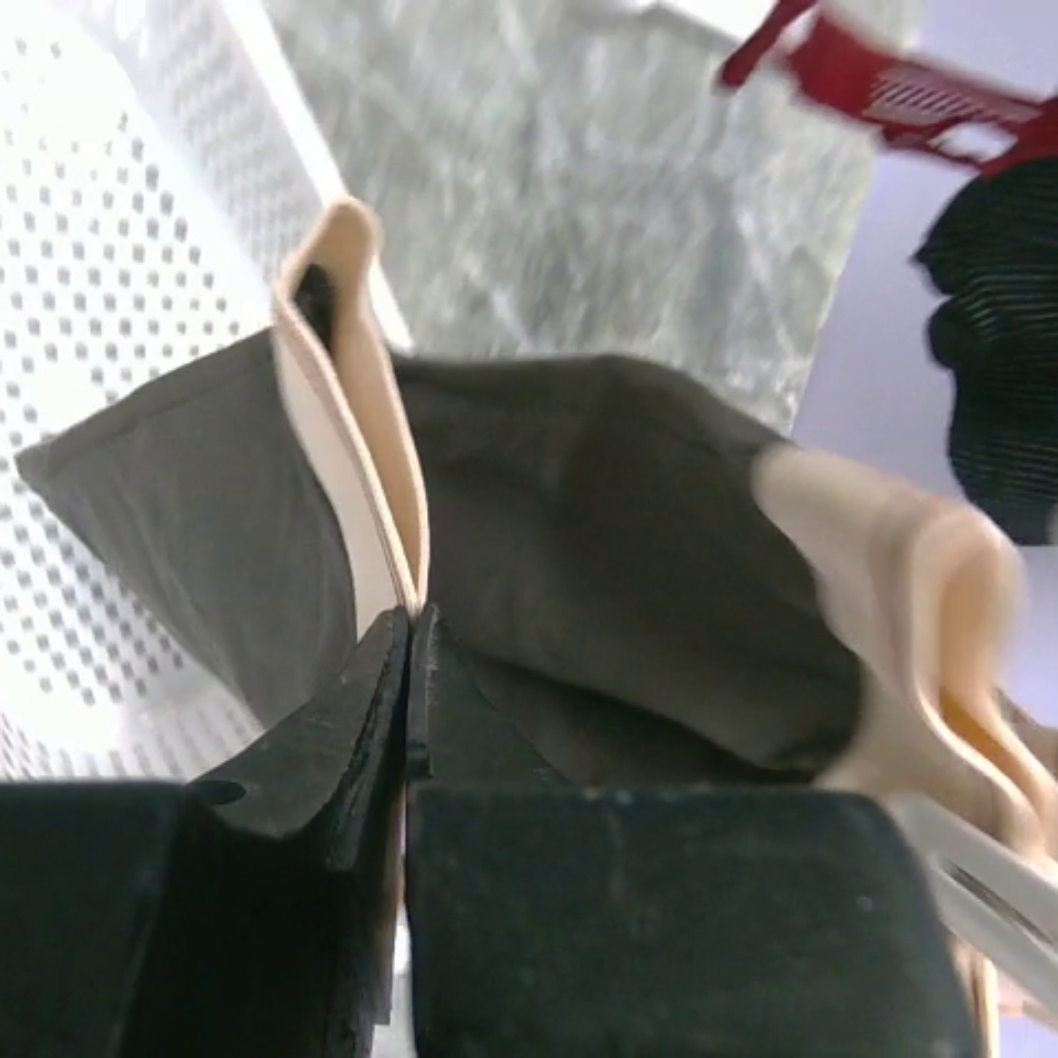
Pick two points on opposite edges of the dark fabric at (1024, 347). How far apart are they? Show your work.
Real size: about 19.1 cm
Edges: (1024, 164), (1024, 543)
Size in pixels = 543 - 164 = 379 px
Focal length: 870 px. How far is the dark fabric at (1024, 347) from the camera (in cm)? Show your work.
Depth = focal length * real size / size in pixels = 870 * 19.1 / 379 = 43.8 cm
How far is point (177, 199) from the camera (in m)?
0.375
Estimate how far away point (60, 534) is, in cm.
38.5
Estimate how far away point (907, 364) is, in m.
0.594
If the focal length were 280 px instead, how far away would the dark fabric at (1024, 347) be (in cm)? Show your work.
Depth = focal length * real size / size in pixels = 280 * 19.1 / 379 = 14.1 cm
